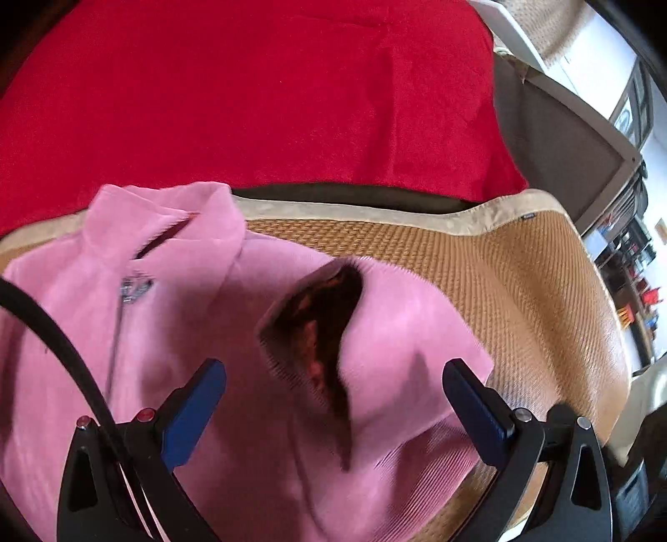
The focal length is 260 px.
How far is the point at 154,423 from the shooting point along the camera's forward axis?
0.061m

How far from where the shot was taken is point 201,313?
0.509 feet

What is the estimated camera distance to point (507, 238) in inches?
16.49

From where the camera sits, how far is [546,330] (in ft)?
1.007

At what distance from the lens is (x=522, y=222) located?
0.407 metres

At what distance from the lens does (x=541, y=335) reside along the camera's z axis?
0.974 feet

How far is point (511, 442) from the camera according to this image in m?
0.057

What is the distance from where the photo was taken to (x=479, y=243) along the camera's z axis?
0.369 meters

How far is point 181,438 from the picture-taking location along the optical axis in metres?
0.067
